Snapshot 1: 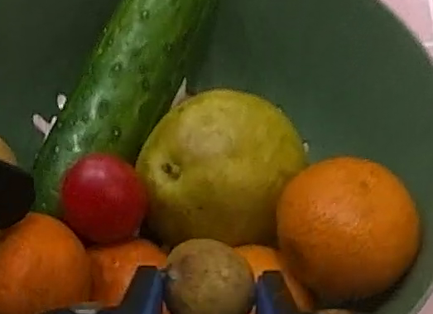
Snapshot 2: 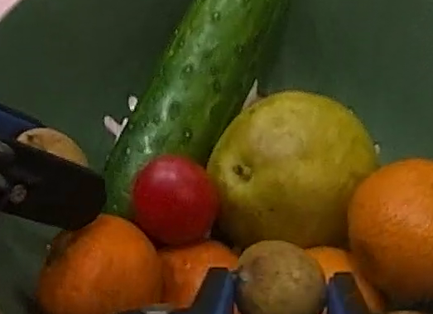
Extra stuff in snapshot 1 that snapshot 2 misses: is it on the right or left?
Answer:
right
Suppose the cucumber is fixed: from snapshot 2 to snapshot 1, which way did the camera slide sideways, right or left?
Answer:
right
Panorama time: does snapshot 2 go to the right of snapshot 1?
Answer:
no
